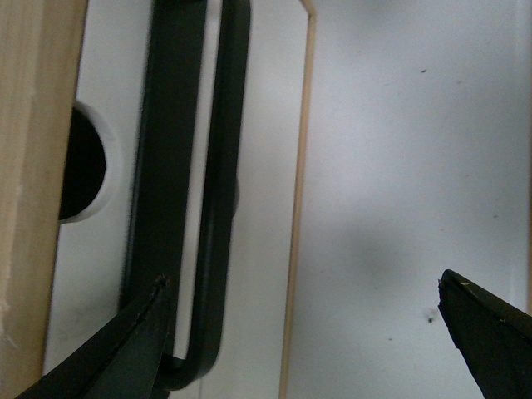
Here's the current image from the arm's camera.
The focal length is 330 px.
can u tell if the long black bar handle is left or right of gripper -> Left
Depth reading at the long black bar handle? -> 4.7 inches
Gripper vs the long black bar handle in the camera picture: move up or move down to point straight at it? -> Down
